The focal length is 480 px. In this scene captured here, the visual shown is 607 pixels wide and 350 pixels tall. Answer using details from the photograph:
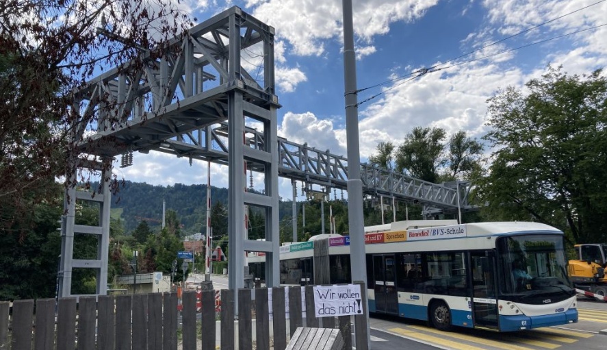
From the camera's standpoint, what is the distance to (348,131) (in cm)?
926

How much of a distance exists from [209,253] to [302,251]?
23.7 feet

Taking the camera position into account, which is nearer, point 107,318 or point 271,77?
point 107,318

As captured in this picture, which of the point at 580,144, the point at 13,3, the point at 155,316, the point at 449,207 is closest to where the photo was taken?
the point at 13,3

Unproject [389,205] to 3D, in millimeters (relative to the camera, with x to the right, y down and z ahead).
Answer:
(6687, 2335, 36969)

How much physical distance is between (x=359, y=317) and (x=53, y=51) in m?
5.04

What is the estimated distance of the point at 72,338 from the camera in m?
5.67

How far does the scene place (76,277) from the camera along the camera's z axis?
2533cm

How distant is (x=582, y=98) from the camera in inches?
1143

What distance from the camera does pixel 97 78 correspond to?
14828mm

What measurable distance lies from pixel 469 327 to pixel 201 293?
34.7 feet

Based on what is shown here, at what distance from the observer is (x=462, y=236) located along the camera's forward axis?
527 inches

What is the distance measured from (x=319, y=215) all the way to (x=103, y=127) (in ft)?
211

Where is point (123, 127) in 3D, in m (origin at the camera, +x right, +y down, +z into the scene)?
(-5.31, -1.39, 14.06)

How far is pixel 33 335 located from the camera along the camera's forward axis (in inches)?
219

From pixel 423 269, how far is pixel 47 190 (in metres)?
10.7

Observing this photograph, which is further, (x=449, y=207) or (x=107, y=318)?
(x=449, y=207)

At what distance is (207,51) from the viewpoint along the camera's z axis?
11930mm

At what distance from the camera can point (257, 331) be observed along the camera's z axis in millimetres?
6266

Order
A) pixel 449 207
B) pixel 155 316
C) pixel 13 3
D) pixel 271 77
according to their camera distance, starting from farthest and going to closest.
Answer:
pixel 449 207 → pixel 271 77 → pixel 155 316 → pixel 13 3

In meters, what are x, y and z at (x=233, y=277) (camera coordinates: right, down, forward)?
(-1.51, 2.22, 10.33)

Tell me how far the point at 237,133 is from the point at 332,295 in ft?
17.8

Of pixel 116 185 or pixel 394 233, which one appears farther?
pixel 394 233
